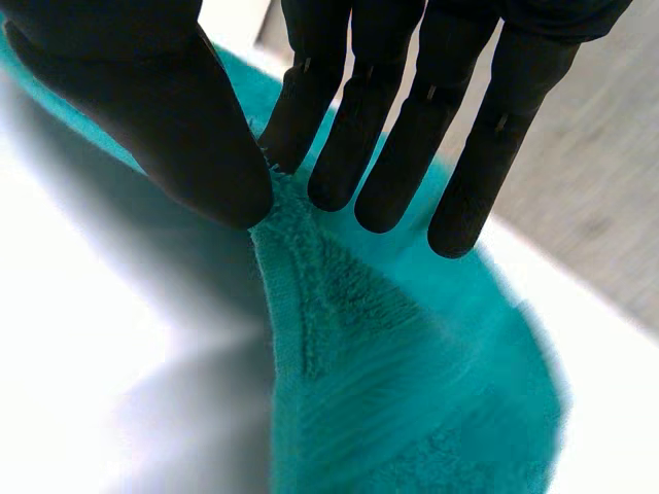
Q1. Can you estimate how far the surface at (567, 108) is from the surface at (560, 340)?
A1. 14.0 in

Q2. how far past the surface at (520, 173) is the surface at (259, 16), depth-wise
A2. 11.3 in

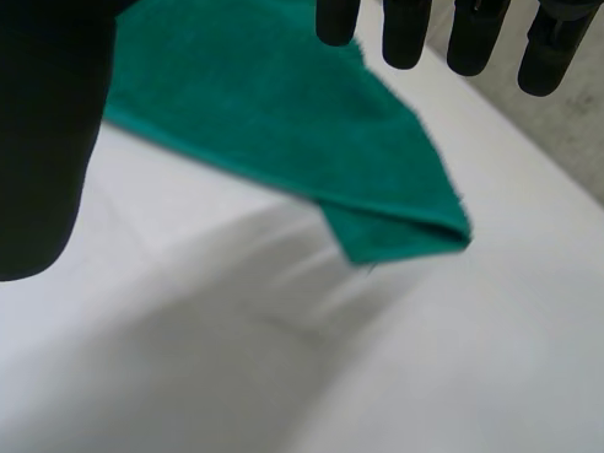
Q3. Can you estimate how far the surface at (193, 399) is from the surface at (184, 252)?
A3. 2.8 in

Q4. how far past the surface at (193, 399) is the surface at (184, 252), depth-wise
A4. 1.6 in

